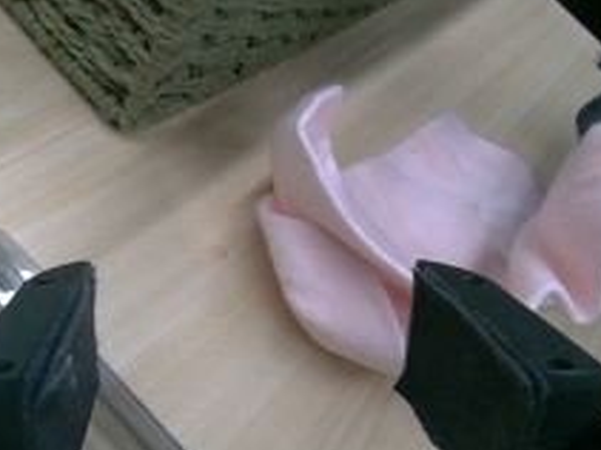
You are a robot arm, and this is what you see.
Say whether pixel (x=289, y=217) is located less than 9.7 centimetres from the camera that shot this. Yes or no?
no
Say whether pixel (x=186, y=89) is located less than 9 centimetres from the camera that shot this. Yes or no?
no
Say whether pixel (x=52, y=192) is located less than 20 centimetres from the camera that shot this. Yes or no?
yes
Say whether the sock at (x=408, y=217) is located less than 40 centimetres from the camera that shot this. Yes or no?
yes
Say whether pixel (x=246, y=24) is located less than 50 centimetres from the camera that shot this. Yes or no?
yes
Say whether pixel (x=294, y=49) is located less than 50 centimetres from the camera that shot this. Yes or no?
yes
